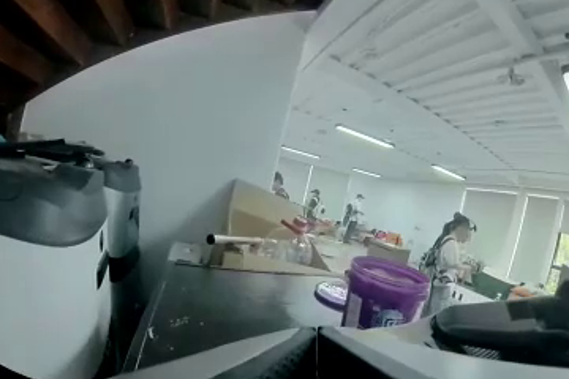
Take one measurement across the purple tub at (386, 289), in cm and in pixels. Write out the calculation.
Actual size ≈ 14.2 cm
Edge pixels: (348, 290), (425, 298)
Size in pixels = √((425 - 348)² + (298 - 290)²) = 77 px
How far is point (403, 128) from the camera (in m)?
3.77
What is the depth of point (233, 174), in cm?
154.3
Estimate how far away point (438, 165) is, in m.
4.92
